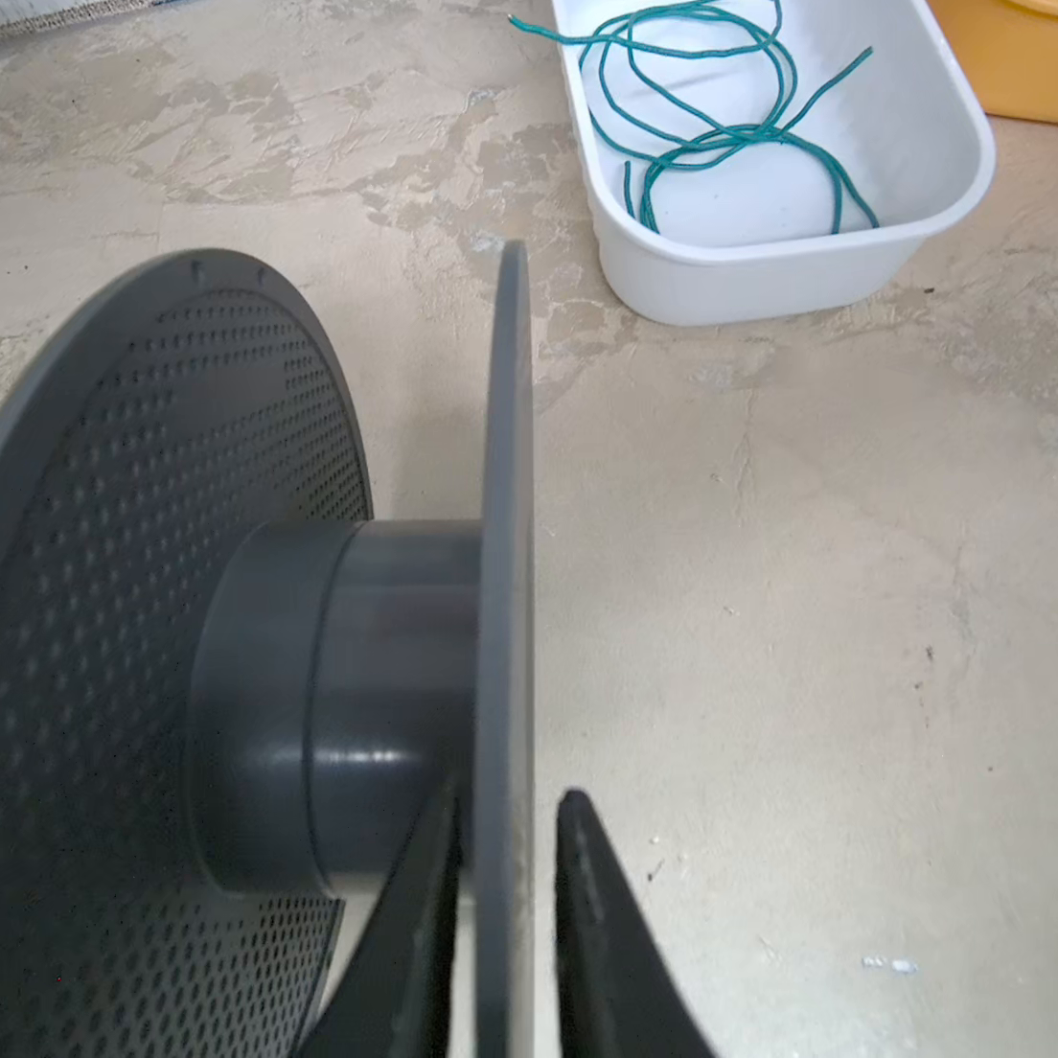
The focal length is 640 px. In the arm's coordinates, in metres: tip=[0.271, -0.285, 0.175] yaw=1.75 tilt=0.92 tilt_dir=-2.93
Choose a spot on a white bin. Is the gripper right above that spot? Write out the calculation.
White bin: pixel (746, 257)
Where the gripper would land: (520, 815)
Offset right in the image ≈ 0.091 m
Offset up in the image ≈ 0.178 m
Image right, in the arm's axes = (cos(yaw), sin(yaw)) = (cos(1.75), sin(1.75)) = (-0.178, 0.984)
Image up, in the arm's axes = (-sin(yaw), cos(yaw)) = (-0.984, -0.178)
Move = offset right * image right + offset up * image up = 0.091 * (-0.178, 0.984) + 0.178 * (-0.984, -0.178) = (-0.191, 0.058) m
Target = tip + move = (0.271, -0.285) + (-0.191, 0.058) = (0.080, -0.227) m
Length of the move = sqrt((-0.191)^2 + 0.058^2) = 0.200 m
Lined up (within 0.02 m)? 0.200 >= 0.02, so no
